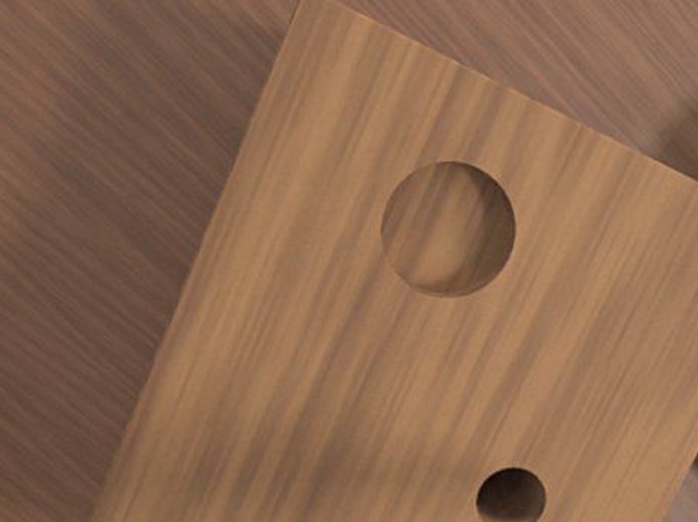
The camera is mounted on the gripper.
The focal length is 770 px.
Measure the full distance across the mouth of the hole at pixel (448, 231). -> around 0.9in
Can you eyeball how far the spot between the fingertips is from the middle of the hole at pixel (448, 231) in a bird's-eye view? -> around 2.3in
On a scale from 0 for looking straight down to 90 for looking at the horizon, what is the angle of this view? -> around 6°
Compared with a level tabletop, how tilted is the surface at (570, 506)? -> around 0°
